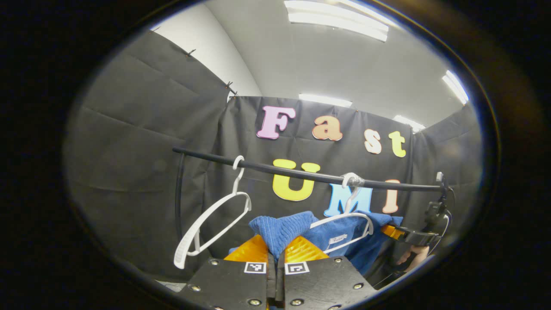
**Is the black rail at pixel (301, 174) nearer to the point the photo was taken from than the spot at (266, 246)? True or false?**
False.

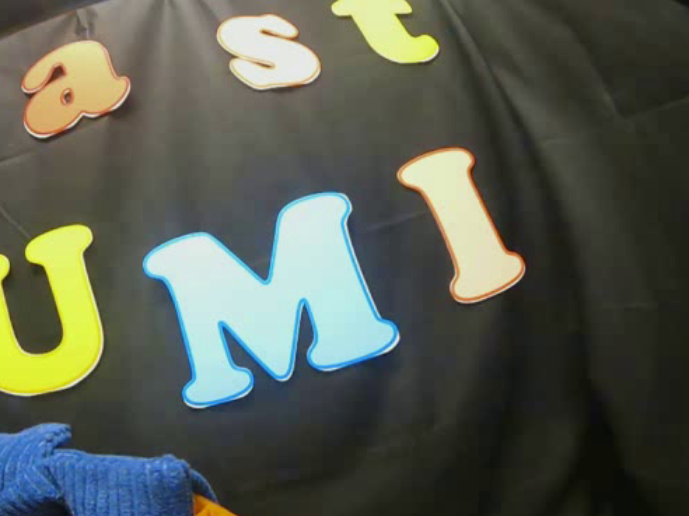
**Is the spot at (450, 25) nearer to the point the photo was taken from than the spot at (471, 259)? True or false?**
False.

